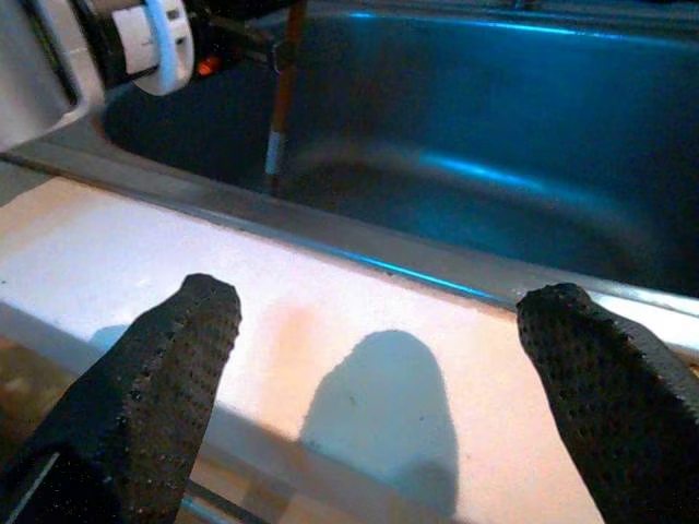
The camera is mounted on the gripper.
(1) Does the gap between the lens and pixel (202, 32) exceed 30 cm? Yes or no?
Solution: no
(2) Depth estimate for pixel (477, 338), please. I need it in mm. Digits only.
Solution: 131
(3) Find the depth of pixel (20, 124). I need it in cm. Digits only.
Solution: 13.8
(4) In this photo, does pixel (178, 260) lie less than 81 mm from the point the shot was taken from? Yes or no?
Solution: no
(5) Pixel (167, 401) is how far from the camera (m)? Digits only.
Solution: 0.068
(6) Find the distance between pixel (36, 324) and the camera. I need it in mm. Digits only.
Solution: 147
